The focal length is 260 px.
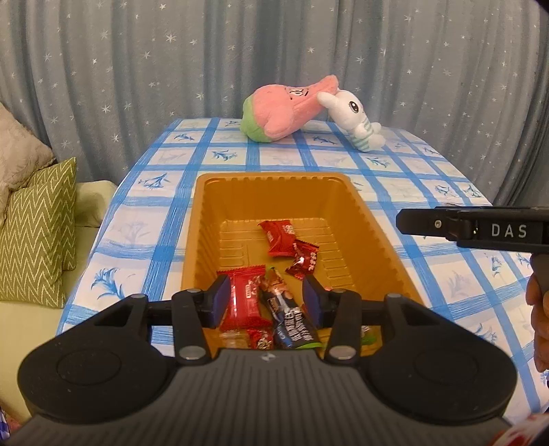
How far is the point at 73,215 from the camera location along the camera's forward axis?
699 mm

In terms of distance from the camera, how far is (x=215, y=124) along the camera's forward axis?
688mm

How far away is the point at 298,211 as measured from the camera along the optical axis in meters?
0.378

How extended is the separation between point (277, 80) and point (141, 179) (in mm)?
583

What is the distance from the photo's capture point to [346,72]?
0.703 metres

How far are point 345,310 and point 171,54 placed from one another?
82.7 cm

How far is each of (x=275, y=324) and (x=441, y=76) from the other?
1000 mm

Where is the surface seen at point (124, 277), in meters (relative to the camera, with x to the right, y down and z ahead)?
(-0.179, 0.074, 0.278)

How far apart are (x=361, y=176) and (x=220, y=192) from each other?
0.296 m

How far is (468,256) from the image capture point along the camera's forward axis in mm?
329

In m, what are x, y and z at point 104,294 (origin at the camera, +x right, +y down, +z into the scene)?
(-0.197, 0.093, 0.253)

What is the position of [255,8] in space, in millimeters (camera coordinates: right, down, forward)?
(-35, -617, 567)

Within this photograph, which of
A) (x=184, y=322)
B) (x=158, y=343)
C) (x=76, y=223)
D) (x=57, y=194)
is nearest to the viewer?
(x=184, y=322)

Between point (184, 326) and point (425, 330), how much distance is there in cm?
7.6

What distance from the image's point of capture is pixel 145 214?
1.213 ft

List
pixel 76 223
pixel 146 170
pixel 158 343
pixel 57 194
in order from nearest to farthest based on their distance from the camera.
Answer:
pixel 158 343, pixel 146 170, pixel 57 194, pixel 76 223

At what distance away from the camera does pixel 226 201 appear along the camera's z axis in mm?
356

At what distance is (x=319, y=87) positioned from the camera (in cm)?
52.5

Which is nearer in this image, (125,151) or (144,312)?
(144,312)

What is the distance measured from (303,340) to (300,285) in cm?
8.1

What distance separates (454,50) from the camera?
0.594m

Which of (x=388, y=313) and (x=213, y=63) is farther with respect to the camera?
(x=213, y=63)

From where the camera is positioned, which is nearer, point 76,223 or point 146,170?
point 146,170
